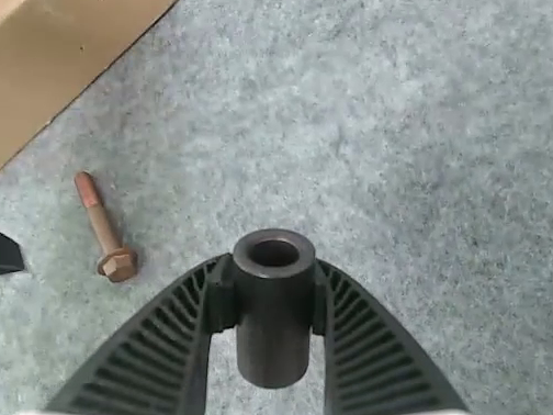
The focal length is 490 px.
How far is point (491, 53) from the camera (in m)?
0.241
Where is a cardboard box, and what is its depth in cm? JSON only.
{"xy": [21, 49], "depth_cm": 27.8}
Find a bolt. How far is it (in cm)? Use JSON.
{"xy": [119, 261], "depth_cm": 25.1}
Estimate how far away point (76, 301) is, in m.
0.268
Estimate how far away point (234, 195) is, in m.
0.260
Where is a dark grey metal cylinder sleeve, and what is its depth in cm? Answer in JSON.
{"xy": [277, 329], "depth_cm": 12.0}
